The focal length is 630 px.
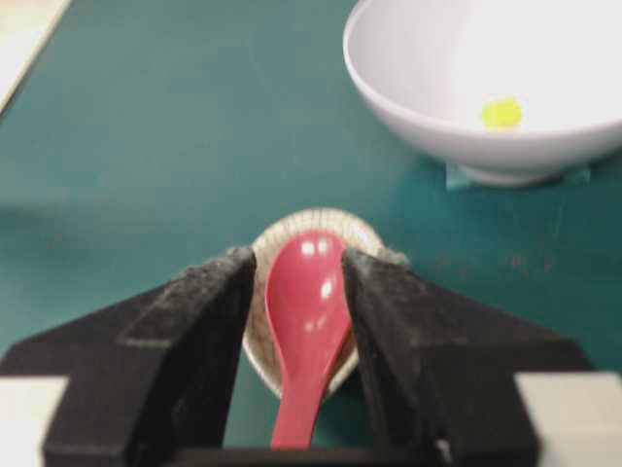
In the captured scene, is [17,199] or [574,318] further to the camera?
[17,199]

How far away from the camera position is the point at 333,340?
23.4cm

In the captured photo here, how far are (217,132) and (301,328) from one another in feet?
0.546

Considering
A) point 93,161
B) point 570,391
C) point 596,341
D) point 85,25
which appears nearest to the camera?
point 570,391

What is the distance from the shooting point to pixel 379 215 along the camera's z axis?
0.988 ft

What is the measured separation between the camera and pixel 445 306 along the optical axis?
0.109 meters

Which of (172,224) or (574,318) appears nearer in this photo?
(574,318)

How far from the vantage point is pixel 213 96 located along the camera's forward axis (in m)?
0.395

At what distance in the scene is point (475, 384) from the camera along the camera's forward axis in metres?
0.081

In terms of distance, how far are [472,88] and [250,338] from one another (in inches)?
7.18

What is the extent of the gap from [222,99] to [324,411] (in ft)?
0.733

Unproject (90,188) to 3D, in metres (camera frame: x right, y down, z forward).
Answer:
(-0.121, -0.031, 0.355)

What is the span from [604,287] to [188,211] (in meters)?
0.198

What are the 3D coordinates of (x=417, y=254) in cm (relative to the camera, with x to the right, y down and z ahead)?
(4.9, 0.5, 28.1)

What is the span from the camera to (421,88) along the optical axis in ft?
1.071

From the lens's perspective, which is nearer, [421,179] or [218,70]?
[421,179]

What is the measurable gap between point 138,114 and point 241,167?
0.097 metres

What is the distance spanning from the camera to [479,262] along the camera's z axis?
272 mm

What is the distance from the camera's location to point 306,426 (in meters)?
0.209

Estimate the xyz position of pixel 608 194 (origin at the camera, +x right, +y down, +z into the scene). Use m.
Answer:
(0.136, -0.022, 0.284)

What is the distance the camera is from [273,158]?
344 millimetres

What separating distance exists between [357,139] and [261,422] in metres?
0.166

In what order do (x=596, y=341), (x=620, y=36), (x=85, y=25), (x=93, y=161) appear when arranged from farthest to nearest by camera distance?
(x=85, y=25)
(x=93, y=161)
(x=620, y=36)
(x=596, y=341)
